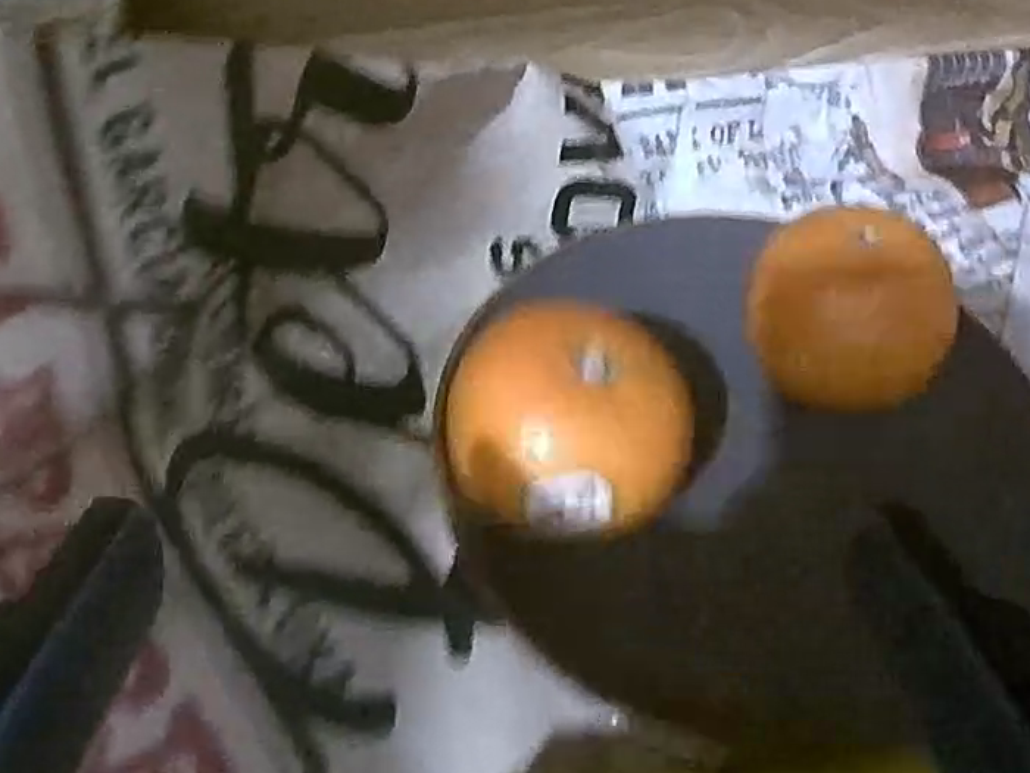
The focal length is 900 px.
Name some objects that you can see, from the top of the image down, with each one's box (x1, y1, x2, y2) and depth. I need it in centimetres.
orange fruit: [746, 208, 959, 411], 24.6 cm
orange fruit: [441, 302, 695, 534], 21.0 cm

